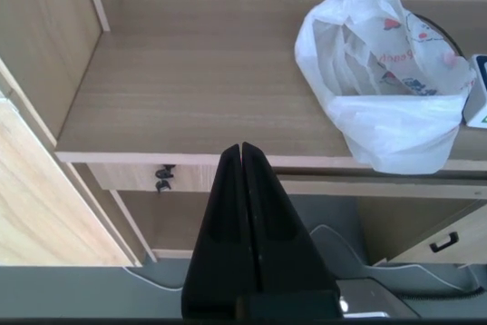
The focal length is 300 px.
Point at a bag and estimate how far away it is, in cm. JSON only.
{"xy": [384, 80], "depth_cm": 55.5}
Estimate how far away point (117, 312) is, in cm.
99.3
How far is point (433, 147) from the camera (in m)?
0.420
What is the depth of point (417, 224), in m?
0.824
